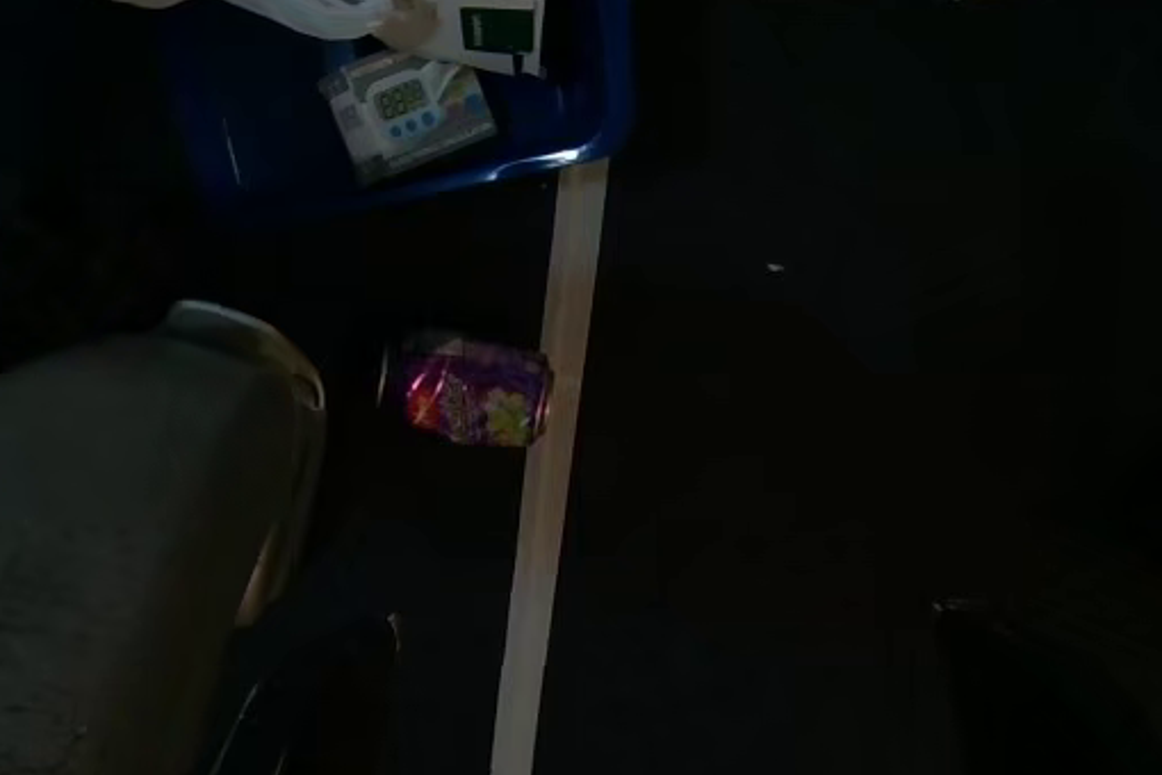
[request] Tell me the width of the pink printed drink can at (468, 388) in the real world.
[A] 2.1 centimetres
[B] 3.5 centimetres
[C] 5.8 centimetres
[D] 9.6 centimetres
[reply] [C]
[request] How long is the pink printed drink can at (468, 388) please?
[A] 24.7 centimetres
[B] 41.2 centimetres
[C] 8.9 centimetres
[D] 14.8 centimetres
[reply] [C]
[request] I'd like the distance from the camera to the pink printed drink can at (468, 388).
[A] 92.1 centimetres
[B] 171.8 centimetres
[C] 49.3 centimetres
[reply] [C]
[request] How much is the distance from the pale wooden strip at (536, 555) to the pink printed drink can at (468, 388)?
[A] 7.0 centimetres
[B] 12.5 centimetres
[reply] [B]
